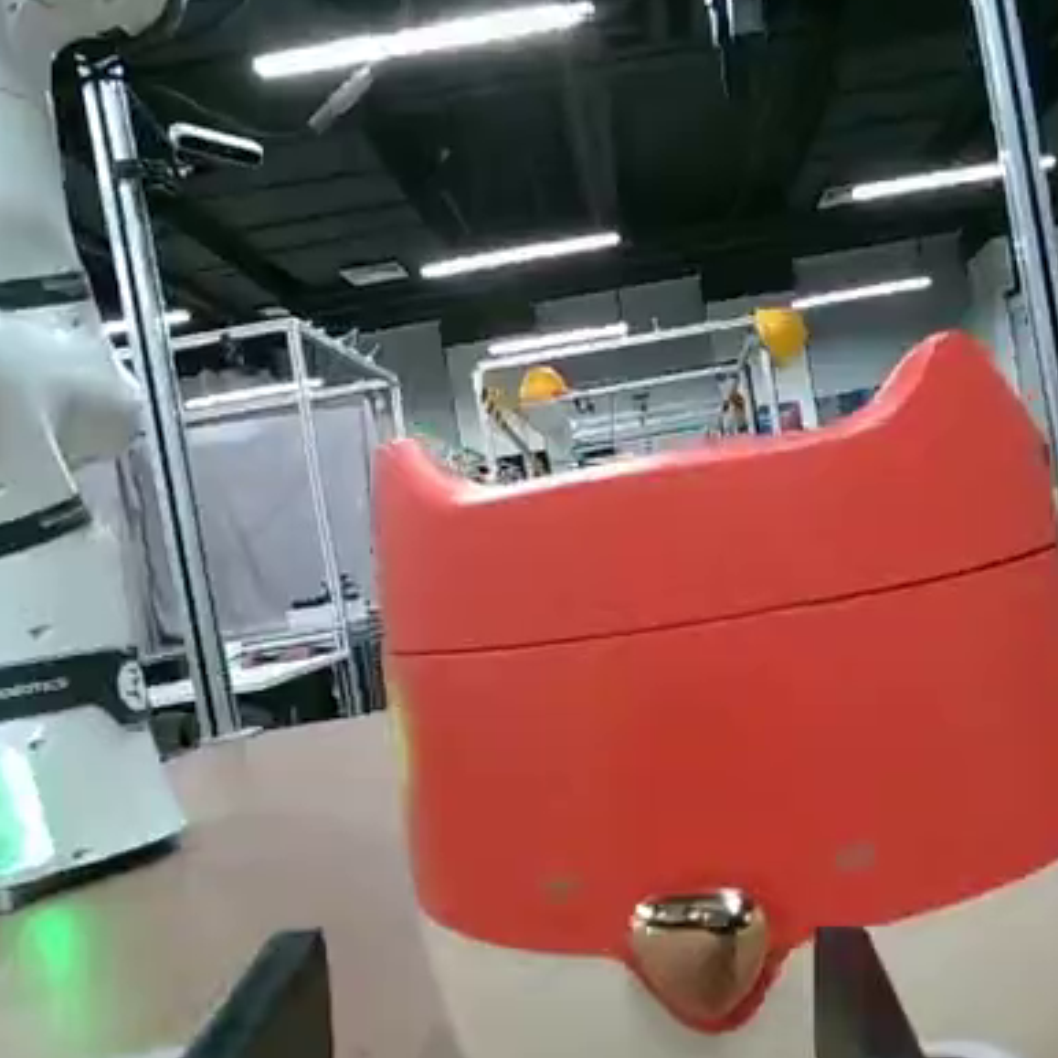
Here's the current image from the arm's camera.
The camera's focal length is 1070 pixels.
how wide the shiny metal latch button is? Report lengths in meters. 0.027 m.
